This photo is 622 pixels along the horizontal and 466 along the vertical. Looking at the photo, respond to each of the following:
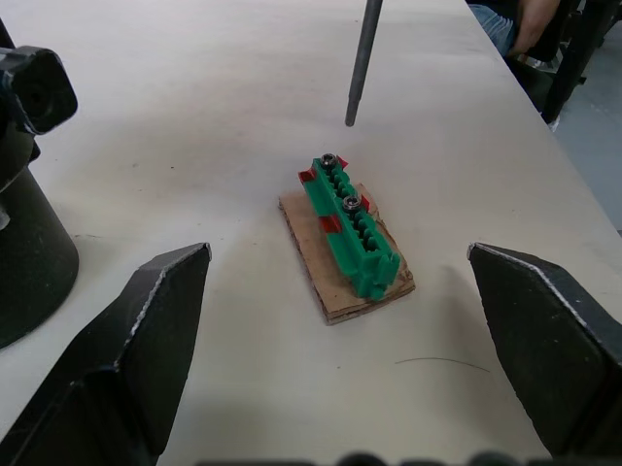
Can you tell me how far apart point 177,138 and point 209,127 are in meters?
0.014

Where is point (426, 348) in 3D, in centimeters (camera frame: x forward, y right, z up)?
(9.1, 2.7, -2.7)

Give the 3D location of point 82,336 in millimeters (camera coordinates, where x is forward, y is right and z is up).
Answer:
(60, -36, -17)

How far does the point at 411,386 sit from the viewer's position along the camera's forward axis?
84 millimetres

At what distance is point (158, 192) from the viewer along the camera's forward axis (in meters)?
0.130

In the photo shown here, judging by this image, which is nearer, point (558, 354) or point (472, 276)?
point (558, 354)

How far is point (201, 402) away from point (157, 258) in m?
0.032

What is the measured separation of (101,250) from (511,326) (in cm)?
10.8

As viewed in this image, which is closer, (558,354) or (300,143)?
(558,354)

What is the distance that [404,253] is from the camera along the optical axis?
11.1cm

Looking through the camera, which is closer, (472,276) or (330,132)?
(472,276)

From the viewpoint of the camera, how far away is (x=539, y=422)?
7.1cm

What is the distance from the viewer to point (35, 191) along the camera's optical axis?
0.302 ft

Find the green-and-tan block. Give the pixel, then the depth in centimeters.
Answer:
[351, 238], 9.7 centimeters

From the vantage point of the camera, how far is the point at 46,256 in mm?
94

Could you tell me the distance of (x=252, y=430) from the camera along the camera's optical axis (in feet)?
0.253

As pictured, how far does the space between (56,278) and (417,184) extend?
111 millimetres

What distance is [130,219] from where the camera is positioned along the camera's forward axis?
0.120 metres
